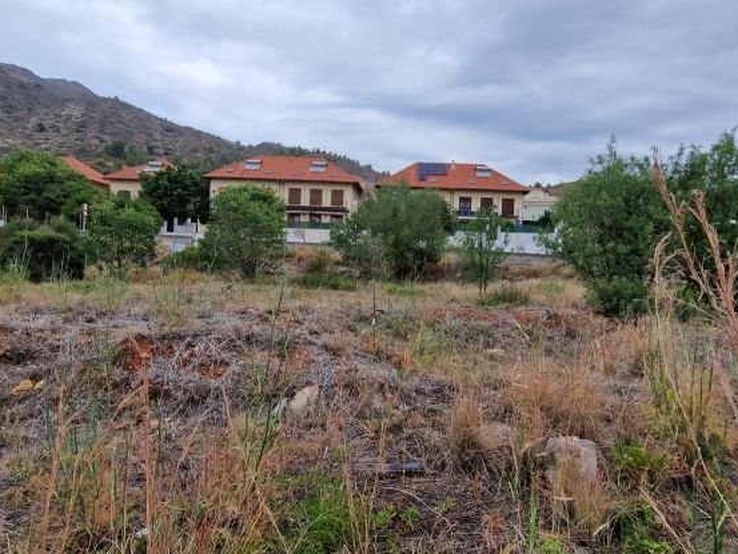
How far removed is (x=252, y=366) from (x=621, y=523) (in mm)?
1866

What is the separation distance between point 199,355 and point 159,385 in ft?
1.68

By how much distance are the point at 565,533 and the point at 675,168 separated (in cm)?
622

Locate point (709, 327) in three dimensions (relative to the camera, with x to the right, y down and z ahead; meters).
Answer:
(1.58, 0.24, 2.55)

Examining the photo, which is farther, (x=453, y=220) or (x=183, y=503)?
(x=453, y=220)

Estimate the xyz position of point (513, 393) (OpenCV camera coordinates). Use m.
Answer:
(0.72, 0.58, 2.76)

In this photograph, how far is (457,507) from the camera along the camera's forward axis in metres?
1.97

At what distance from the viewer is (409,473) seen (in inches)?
88.0

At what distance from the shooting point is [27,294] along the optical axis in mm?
6547

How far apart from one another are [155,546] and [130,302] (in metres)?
4.81

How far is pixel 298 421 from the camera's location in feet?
8.71

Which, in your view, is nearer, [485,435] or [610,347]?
[485,435]

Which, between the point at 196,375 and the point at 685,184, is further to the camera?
the point at 685,184

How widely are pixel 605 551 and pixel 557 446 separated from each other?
1.58 ft

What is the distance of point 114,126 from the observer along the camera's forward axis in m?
76.9

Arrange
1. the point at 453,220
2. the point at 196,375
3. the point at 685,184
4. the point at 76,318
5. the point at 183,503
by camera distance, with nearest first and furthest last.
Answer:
the point at 183,503
the point at 196,375
the point at 76,318
the point at 685,184
the point at 453,220

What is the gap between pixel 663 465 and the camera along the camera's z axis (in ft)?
6.63

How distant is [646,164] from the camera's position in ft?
22.3

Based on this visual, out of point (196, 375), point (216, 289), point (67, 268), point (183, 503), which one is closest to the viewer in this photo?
point (183, 503)

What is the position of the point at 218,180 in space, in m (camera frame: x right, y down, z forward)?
(-10.50, -6.70, 39.13)

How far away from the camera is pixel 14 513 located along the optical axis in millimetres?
1882

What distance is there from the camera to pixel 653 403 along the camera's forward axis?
8.07 feet

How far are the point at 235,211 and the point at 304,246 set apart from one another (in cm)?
573
